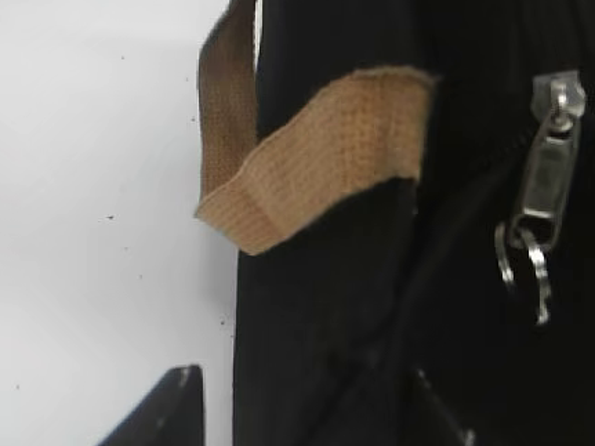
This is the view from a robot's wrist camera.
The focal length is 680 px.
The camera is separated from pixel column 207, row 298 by 34.8 cm.
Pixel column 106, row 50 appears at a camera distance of 44.0 cm.
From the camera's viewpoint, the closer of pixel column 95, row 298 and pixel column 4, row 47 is pixel column 95, row 298.
